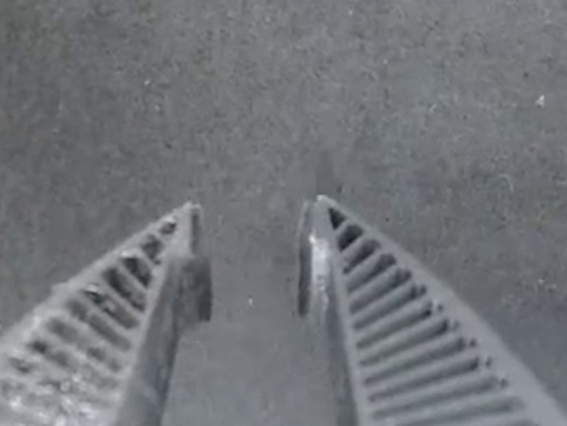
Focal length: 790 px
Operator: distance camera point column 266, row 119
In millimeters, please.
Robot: approximately 180 millimeters
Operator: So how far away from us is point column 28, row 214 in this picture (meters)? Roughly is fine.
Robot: approximately 0.17 meters
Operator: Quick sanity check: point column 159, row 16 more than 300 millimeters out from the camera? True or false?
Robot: false
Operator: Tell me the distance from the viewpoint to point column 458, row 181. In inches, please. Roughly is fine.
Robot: approximately 7 inches
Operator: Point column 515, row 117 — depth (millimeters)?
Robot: approximately 181 millimeters
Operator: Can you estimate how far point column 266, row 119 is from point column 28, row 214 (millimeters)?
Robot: approximately 57 millimeters
